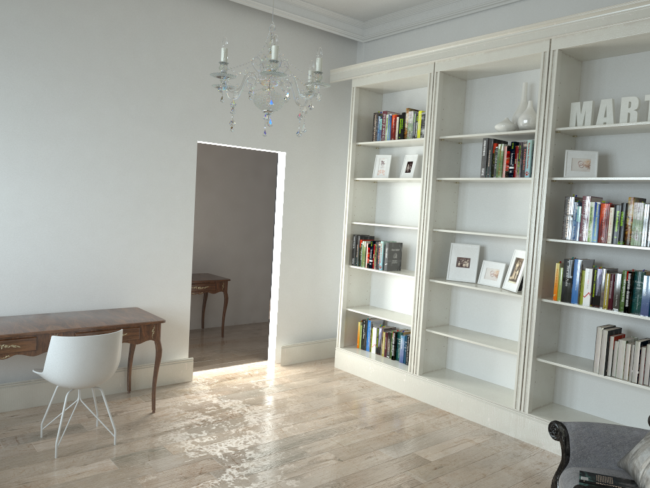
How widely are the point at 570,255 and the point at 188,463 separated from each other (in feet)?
9.49

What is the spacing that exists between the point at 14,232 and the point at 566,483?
12.0 ft

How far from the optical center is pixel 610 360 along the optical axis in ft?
11.4

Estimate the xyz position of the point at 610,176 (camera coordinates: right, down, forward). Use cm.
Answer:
(192, -45, 378)

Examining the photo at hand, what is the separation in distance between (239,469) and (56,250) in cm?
207

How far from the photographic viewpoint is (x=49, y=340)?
3.49 meters

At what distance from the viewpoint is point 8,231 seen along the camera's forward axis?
3837 mm

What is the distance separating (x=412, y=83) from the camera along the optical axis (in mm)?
4901

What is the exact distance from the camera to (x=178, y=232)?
4630 millimetres

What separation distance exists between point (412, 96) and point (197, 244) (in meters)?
2.99

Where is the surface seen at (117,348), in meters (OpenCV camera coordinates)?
(-1.25, 0.63, 3.37)

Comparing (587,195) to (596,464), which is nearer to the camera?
(596,464)

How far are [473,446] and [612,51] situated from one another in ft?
8.96

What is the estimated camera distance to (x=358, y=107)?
5231mm

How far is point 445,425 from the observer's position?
406cm

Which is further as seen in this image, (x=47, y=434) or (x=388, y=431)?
(x=388, y=431)

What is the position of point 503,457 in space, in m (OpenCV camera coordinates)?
(1.13, 1.35, 3.58)

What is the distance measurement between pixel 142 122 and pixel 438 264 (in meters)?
2.62

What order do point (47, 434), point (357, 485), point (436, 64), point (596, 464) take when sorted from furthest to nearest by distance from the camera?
1. point (436, 64)
2. point (47, 434)
3. point (357, 485)
4. point (596, 464)

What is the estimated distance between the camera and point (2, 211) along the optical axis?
12.5ft

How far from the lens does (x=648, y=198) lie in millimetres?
3602

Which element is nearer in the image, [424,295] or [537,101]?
[537,101]

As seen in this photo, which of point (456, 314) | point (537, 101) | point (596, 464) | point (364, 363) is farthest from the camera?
point (364, 363)
